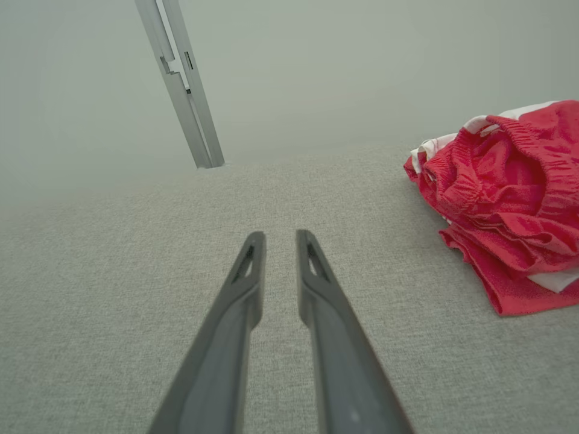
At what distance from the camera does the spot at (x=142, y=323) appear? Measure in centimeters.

21.7 cm.

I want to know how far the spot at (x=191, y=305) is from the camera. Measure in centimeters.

22.4 cm.

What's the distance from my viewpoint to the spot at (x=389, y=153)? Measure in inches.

15.8 in.

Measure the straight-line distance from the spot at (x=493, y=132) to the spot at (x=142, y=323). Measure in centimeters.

31.1 cm.

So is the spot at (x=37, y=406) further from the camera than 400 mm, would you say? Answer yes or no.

No.

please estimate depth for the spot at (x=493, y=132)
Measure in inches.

9.5 in.

